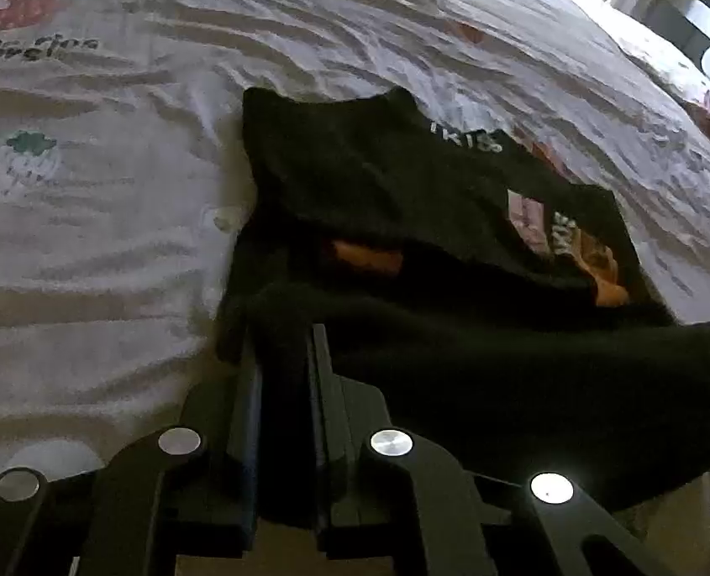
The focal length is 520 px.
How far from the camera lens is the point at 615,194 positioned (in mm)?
571

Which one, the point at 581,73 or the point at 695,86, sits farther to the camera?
the point at 695,86

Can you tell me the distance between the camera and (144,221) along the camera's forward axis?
0.295 m

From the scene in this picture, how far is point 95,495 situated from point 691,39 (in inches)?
136.73

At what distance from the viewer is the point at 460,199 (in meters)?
0.411

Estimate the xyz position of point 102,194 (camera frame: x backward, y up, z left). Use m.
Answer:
(-0.294, 0.057, 0.159)

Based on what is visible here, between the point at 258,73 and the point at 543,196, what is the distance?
0.982 feet

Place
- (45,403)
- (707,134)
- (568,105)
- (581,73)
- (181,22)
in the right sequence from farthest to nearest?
(707,134) → (581,73) → (568,105) → (181,22) → (45,403)

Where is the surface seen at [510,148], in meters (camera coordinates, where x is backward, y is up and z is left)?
(-0.517, 0.142, -0.168)

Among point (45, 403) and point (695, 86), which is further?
point (695, 86)

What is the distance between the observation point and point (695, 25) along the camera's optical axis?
225.8 cm

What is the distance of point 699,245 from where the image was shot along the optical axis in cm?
56.8

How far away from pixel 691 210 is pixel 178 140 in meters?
0.694

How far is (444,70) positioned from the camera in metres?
0.601

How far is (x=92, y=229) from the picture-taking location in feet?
0.900

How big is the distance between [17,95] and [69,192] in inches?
4.42

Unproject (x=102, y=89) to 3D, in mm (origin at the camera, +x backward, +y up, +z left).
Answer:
(-349, 153, 196)

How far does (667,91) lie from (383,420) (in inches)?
53.53

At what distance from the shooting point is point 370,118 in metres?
0.446

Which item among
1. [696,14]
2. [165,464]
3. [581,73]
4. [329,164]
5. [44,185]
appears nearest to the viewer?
[165,464]

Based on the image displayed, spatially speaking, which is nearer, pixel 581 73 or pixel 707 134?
pixel 581 73

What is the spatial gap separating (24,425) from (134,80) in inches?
11.68

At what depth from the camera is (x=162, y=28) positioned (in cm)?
42.5
